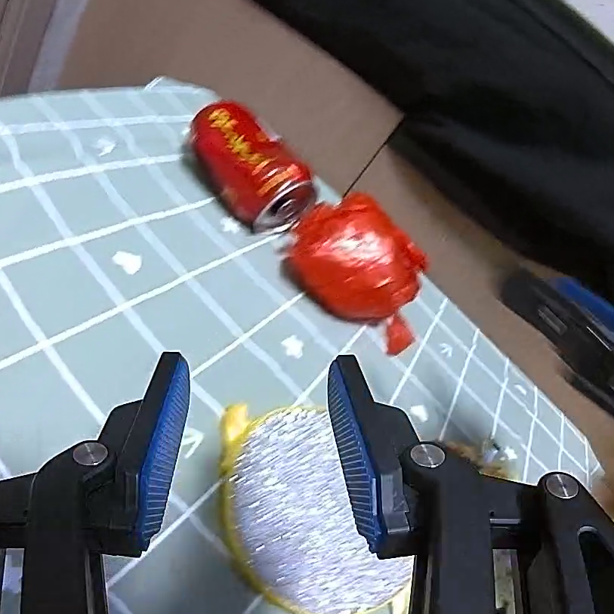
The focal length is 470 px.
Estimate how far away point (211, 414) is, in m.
0.203
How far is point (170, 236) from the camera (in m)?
0.279
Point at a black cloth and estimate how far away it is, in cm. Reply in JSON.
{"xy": [516, 127], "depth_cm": 35.8}
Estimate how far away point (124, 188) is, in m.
0.288
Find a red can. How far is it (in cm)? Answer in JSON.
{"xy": [260, 178], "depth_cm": 31.1}
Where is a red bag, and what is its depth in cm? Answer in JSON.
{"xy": [352, 260], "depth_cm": 28.7}
